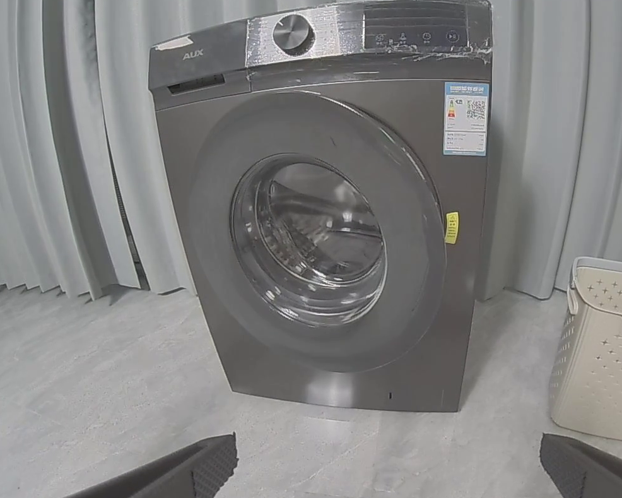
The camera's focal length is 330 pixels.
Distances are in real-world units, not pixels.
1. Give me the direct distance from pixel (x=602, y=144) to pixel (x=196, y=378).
1.505 metres
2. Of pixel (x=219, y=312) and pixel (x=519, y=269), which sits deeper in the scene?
Pixel (x=519, y=269)
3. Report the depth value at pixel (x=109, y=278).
1.501 metres
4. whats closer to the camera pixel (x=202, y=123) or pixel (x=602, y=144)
Pixel (x=202, y=123)
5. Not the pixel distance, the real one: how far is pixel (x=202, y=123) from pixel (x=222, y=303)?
0.349 metres
